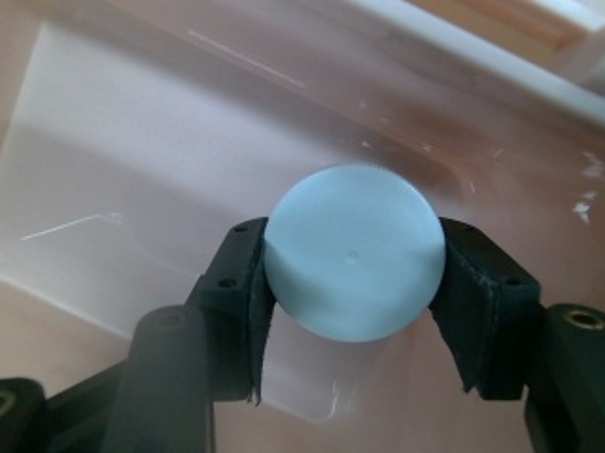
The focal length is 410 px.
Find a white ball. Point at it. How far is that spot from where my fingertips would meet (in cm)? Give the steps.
Where the fingertips would meet: pixel (345, 257), depth: about 11.2 cm
White ball: pixel (354, 236), depth: about 9.0 cm
Ahead = object depth - fingertip depth = 9.0 - 11.2 = -2.2 cm
Right of the fingertips: about 0.0 cm
Down from the fingertips: about -0.6 cm
Total distance = sqrt(ahead^2 + right^2 + down^2) = sqrt((-2.2)^2 + 0.0^2 + (-0.6)^2) = 2.3 cm
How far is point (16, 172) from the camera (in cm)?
19.2
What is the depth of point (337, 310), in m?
0.091
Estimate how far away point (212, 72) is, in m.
0.179
